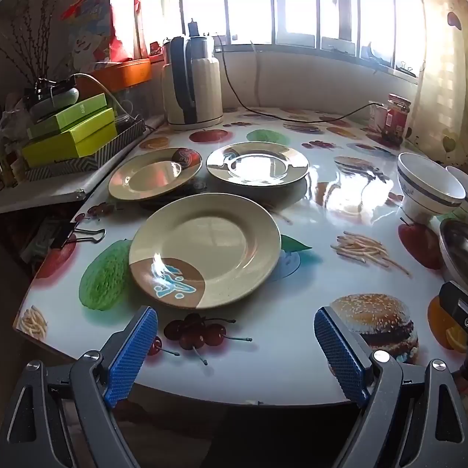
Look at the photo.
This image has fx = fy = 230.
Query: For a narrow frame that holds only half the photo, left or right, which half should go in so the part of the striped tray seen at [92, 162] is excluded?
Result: Right
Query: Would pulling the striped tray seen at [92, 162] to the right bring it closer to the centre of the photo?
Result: Yes
